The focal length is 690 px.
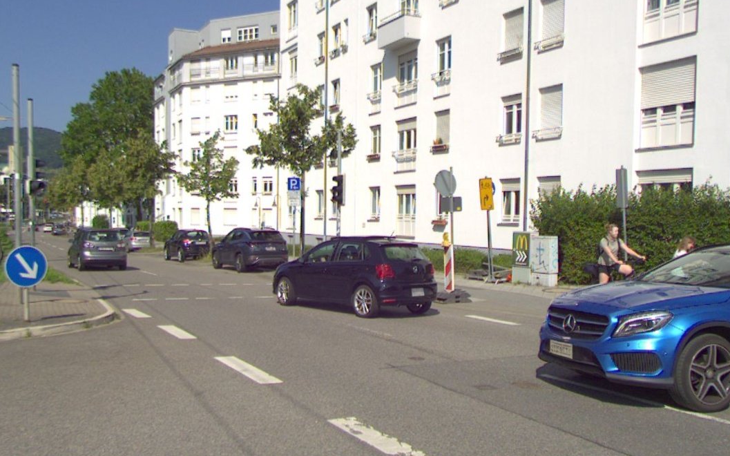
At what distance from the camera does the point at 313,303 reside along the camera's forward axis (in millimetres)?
14979

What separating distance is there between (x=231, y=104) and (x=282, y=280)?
51444mm

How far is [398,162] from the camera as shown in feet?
102

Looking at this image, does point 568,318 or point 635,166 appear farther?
point 635,166

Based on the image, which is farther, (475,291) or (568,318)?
(475,291)

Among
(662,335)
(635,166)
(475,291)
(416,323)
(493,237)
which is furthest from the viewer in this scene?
(493,237)

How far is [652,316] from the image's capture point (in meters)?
6.23

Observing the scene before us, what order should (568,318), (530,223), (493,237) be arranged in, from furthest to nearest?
(493,237) > (530,223) > (568,318)

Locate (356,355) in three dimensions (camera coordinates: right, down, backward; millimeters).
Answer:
(-120, 1528, -8488)

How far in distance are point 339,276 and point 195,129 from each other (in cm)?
5542

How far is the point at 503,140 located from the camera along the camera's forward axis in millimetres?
24835

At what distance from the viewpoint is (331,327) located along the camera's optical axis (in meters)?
11.0

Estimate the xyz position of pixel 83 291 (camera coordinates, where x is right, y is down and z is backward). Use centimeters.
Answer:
(-695, 150, -1658)

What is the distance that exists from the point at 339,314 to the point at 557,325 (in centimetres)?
644

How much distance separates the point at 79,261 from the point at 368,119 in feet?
49.0

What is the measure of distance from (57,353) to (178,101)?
6339 centimetres

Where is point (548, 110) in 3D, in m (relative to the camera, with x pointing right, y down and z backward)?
(6.00, -3.70, -22.88)

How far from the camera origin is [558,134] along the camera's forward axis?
73.8 feet

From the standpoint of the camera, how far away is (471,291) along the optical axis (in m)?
17.9

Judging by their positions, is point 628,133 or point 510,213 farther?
point 510,213

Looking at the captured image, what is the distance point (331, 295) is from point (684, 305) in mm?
7996

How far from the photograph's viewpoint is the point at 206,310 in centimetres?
1310

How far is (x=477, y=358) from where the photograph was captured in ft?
28.2
